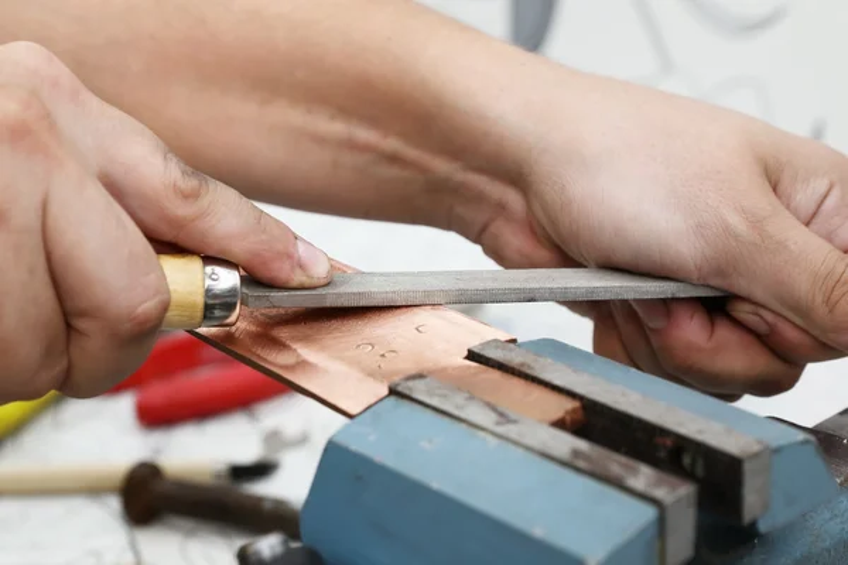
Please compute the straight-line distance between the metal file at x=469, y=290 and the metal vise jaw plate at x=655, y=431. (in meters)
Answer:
Just about 0.104 m.
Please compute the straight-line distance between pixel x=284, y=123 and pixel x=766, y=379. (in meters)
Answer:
Just about 0.223 m.
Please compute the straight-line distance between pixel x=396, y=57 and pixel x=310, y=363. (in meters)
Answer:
Just about 0.184 m.
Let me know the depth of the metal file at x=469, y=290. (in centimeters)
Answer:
Close to 43.5 cm.
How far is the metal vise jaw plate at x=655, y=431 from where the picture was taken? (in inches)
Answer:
It's about 13.7 in away.
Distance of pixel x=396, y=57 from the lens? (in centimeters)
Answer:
54.6 cm.
